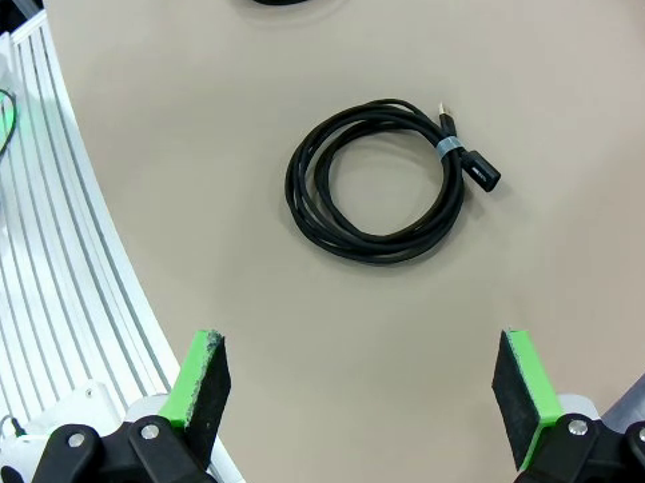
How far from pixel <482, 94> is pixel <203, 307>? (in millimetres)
My estimate is 293 mm.
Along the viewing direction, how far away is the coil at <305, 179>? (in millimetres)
Maybe 386 mm.
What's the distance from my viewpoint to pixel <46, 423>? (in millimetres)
Pixel <46, 423> sits about 492 mm away.
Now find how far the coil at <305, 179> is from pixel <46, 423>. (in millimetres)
Estimated: 436 mm.
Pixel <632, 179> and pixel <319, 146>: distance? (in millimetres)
Just about 265 mm.
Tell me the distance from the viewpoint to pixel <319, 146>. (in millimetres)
397 mm or so.
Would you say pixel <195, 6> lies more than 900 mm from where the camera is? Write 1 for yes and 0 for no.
0
